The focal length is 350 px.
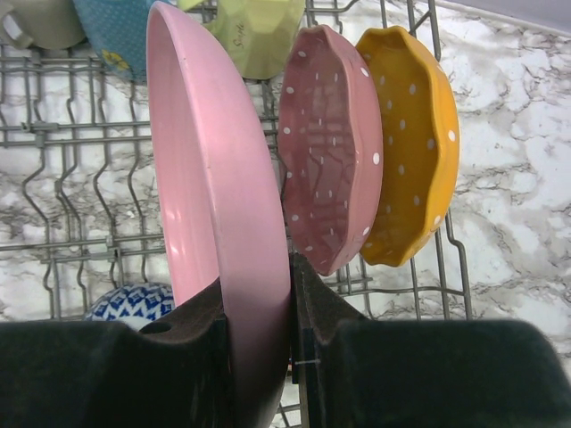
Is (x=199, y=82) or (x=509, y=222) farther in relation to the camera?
(x=509, y=222)

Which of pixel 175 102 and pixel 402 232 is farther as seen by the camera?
pixel 402 232

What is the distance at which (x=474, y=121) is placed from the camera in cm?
43.6

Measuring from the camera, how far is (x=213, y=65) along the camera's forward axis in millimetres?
96

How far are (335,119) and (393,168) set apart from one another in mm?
68

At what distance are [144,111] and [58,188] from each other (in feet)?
0.379

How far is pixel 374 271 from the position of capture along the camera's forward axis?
39.8 cm

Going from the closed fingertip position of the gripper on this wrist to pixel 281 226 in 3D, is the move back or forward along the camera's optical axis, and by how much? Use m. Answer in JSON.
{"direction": "back", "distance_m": 0.052}

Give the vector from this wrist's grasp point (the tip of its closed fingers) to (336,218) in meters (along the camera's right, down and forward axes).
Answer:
(0.043, -0.018, 0.120)

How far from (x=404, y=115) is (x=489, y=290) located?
28.1 centimetres

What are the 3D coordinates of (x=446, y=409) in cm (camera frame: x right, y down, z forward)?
(1.3, 1.6, 2.9)

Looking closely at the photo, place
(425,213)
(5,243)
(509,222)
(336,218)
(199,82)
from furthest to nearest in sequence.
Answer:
(509,222) > (5,243) > (336,218) > (425,213) > (199,82)

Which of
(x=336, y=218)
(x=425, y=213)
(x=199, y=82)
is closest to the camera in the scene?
(x=199, y=82)

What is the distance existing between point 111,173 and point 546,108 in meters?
0.542

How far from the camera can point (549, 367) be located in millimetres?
31

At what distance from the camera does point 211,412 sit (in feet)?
0.230

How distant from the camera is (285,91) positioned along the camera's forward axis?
0.342 metres

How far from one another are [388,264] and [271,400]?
0.200 metres

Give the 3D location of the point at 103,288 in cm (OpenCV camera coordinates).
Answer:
(-18.4, 7.2, 34.6)

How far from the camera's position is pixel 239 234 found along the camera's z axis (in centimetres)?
8.7

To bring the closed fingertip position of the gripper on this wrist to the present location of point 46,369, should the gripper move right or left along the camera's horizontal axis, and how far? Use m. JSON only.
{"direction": "left", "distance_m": 0.016}

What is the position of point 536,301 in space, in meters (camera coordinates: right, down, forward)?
(0.314, 0.108, 0.436)

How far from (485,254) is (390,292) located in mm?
136

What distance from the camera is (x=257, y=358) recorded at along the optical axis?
9.1 centimetres

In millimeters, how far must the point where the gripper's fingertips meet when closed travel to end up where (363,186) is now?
84

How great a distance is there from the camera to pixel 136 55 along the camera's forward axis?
311 mm

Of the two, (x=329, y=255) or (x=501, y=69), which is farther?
(x=501, y=69)
